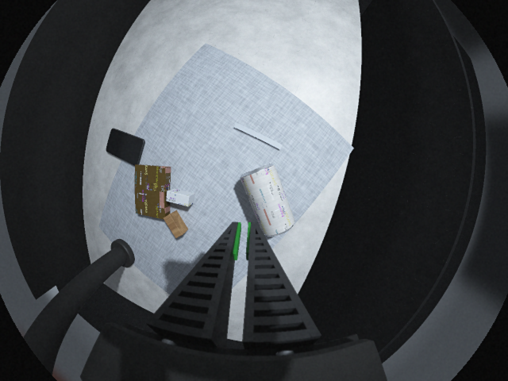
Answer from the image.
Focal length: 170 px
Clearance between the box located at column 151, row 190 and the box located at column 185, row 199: 0.8 cm
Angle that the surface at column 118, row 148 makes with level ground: 0°
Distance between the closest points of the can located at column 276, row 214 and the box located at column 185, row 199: 10.7 cm
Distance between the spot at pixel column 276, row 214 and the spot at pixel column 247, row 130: 17.2 cm
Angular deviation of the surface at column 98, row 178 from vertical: 90°
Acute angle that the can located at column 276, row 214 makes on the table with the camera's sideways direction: 68°
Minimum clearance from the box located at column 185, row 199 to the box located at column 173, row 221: 2.6 cm
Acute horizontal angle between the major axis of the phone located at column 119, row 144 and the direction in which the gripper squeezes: 23°
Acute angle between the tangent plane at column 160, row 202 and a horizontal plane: 2°
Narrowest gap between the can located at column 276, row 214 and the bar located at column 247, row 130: 3.8 cm
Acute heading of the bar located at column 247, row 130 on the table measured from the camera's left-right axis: 27°
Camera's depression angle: 81°
